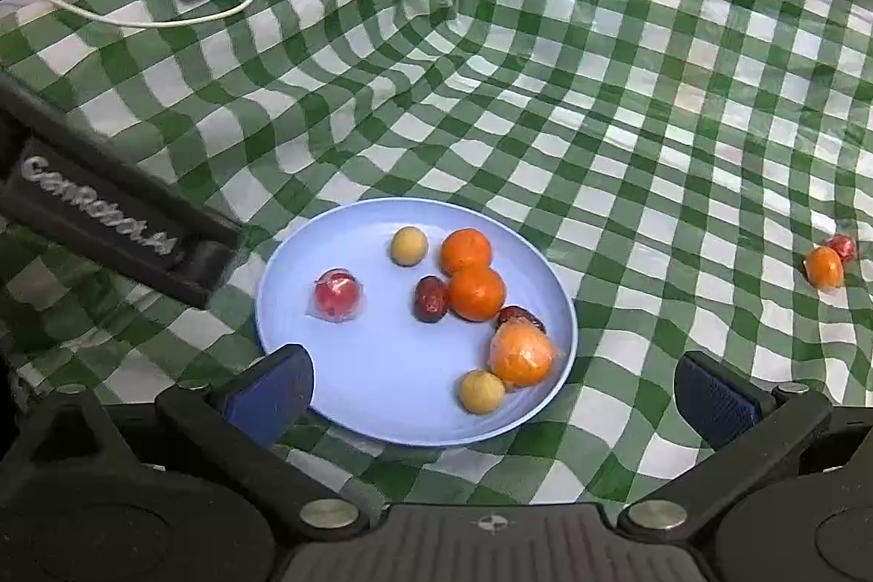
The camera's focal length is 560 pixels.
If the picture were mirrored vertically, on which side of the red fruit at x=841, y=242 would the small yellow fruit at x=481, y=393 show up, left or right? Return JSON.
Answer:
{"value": "left"}
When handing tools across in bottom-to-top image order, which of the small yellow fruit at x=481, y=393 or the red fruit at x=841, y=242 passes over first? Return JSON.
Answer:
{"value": "the small yellow fruit"}
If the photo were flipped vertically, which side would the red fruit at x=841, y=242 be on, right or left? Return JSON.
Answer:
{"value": "right"}
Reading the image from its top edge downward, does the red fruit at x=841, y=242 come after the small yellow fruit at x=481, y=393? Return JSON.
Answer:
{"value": "no"}
